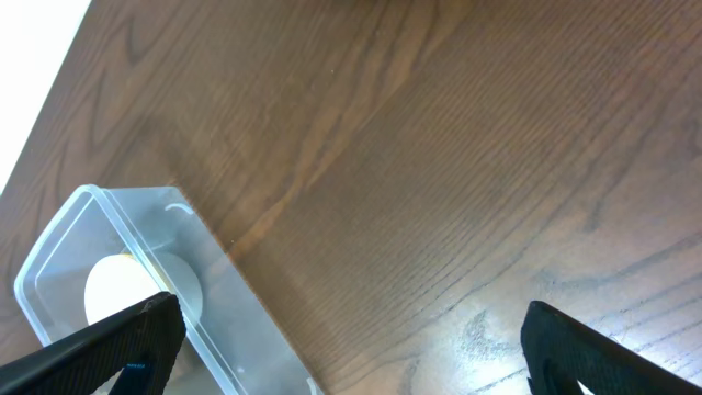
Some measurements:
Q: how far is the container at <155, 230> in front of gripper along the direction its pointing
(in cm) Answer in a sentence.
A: Along the tool axis, the container at <155, 230> sits beyond the tool tip by 27.1 centimeters.
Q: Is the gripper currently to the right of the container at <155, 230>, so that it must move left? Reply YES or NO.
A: YES
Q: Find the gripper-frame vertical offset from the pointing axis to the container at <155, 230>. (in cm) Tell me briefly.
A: You'd move 12.9 centimeters down.
